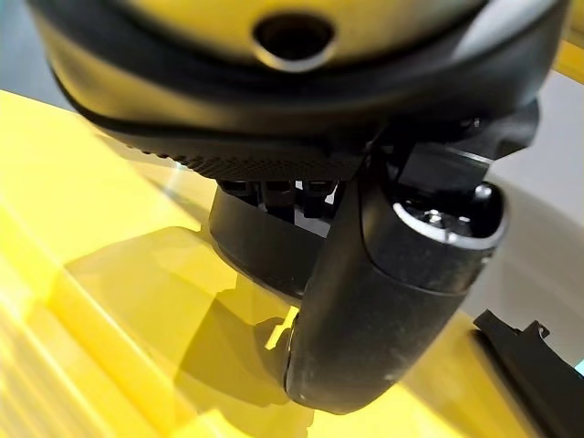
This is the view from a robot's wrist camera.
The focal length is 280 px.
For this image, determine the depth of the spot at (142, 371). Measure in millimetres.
100

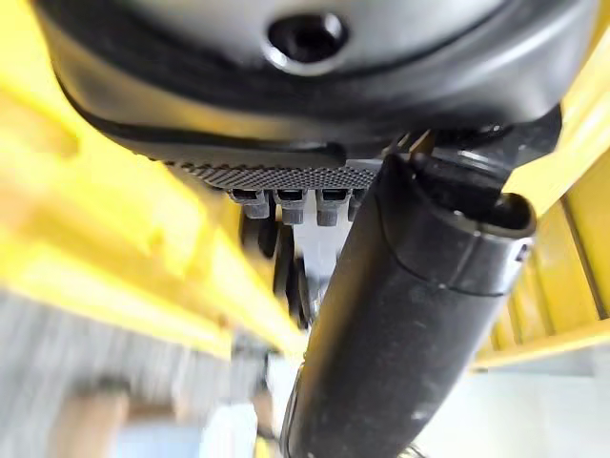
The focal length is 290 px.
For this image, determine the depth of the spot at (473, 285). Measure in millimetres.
61

